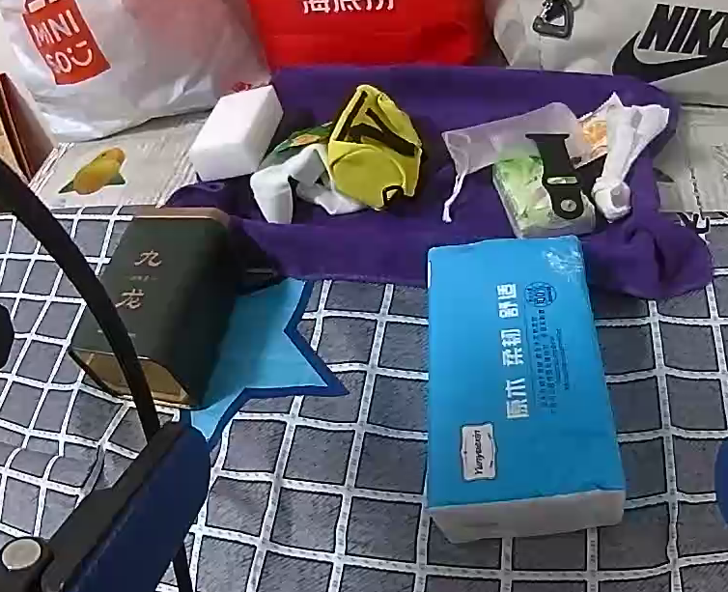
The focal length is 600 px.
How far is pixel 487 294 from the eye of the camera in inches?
12.16

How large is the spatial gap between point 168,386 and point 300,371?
8.6 cm

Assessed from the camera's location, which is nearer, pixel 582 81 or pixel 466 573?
pixel 466 573

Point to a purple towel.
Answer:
(375, 239)

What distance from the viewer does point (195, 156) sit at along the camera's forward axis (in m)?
0.437

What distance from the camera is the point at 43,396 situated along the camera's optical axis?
40.2 cm

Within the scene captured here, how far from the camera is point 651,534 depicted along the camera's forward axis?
0.258 metres

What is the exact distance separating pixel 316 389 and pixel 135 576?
0.286 meters

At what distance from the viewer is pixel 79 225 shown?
1.619ft

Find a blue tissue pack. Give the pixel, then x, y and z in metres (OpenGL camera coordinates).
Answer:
(520, 377), at (0.073, -0.039, -0.273)

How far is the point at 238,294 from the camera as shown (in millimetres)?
427

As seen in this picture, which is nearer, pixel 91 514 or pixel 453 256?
pixel 91 514

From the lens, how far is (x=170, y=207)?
40.6 cm

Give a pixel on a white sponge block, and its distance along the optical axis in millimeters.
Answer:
(233, 131), 430 millimeters

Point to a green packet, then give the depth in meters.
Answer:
(528, 196), 0.385 meters

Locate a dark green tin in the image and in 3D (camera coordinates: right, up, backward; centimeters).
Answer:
(164, 303), at (-12.3, -0.6, -35.1)

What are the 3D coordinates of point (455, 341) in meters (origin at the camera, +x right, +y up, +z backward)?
(0.045, -0.023, -0.296)

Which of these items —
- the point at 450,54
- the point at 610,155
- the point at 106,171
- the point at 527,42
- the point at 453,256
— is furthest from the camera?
the point at 106,171

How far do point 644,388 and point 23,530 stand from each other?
0.407 metres

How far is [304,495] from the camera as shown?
322mm

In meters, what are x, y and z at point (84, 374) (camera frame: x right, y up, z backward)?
(-0.205, -0.058, -0.398)

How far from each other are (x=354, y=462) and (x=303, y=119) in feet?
1.089

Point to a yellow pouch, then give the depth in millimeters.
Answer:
(375, 146), 418 millimeters
